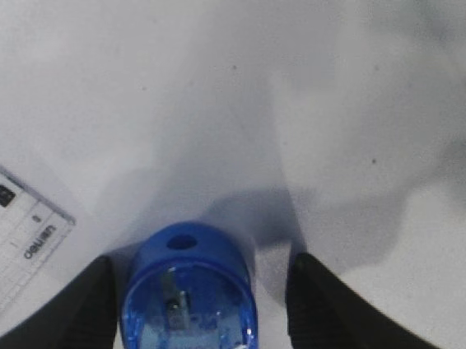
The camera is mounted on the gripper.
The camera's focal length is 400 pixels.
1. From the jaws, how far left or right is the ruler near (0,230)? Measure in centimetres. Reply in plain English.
The left/right gap between the gripper fingers and the ruler near (0,230) measures 5.6 cm to the left.
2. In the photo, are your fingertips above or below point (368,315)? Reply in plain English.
The fingertips appear above point (368,315) in the photo.
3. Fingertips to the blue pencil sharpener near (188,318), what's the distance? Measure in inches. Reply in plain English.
The straight-line distance between the gripper tips and the blue pencil sharpener near (188,318) is 0.7 in.
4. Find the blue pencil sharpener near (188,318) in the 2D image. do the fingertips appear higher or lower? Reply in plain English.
In the 2D image, the fingertips appear higher than the blue pencil sharpener near (188,318).
